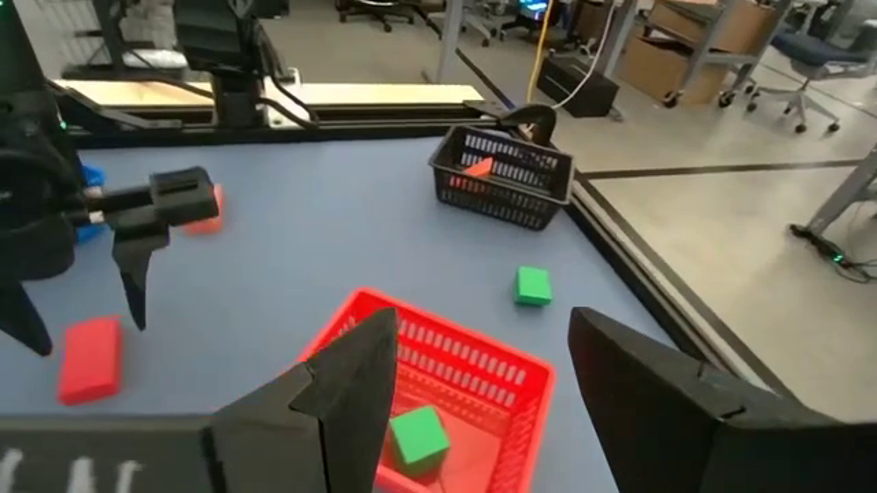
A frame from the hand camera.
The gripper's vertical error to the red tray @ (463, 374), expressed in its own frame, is 5.7 inches down.
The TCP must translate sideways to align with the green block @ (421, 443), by 0.9 inches left.
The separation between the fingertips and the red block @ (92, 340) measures 12.6 inches.
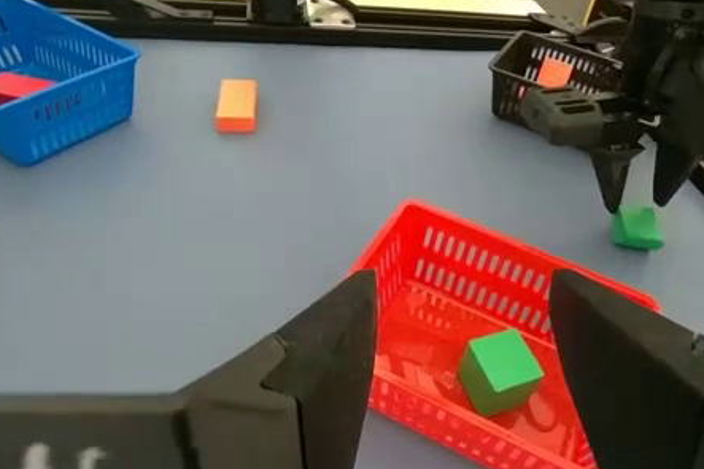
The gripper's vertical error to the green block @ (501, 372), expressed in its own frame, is 4.5 inches down.
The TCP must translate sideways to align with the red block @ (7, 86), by 12.7 inches left.
